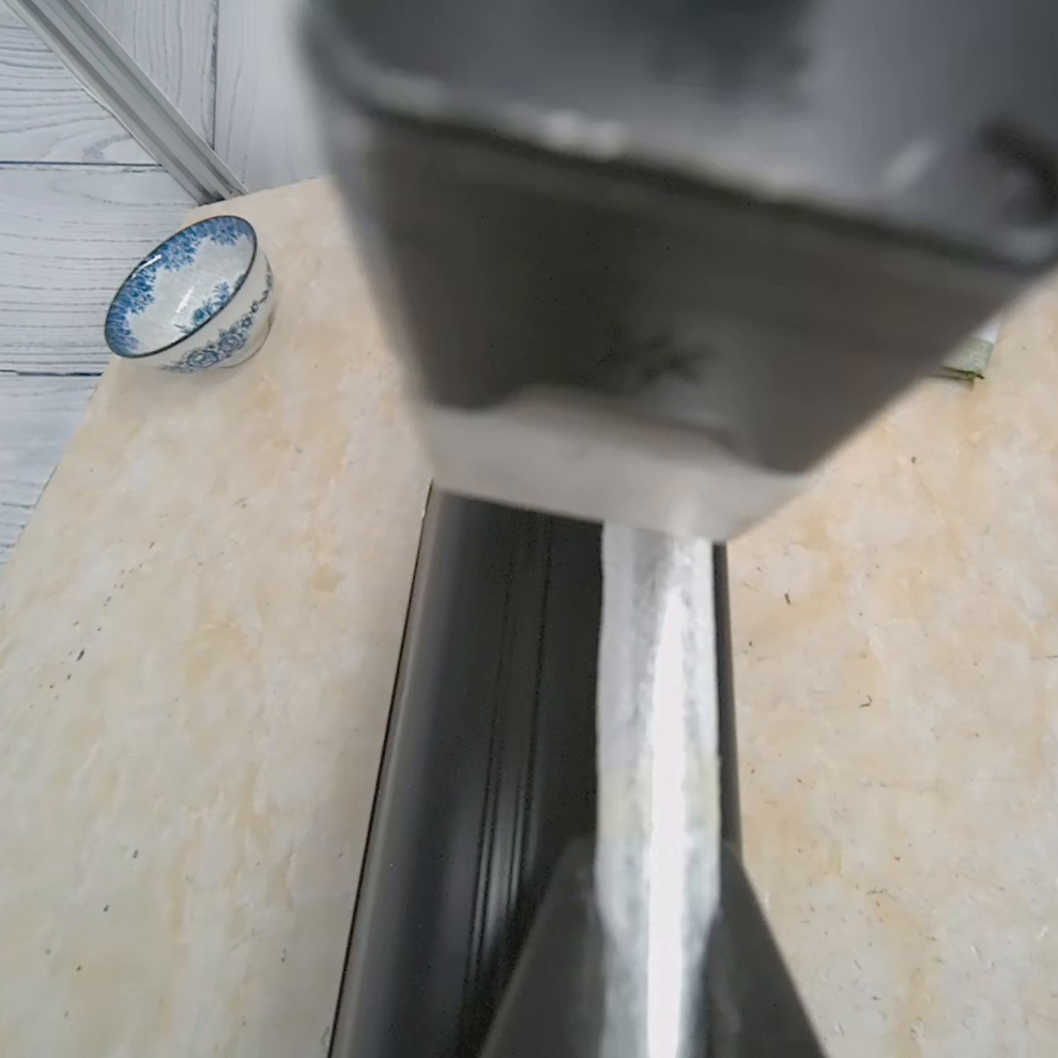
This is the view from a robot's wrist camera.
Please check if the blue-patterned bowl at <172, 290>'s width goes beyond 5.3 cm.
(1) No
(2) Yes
2
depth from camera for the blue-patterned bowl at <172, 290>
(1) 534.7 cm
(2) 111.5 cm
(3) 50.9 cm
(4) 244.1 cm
3
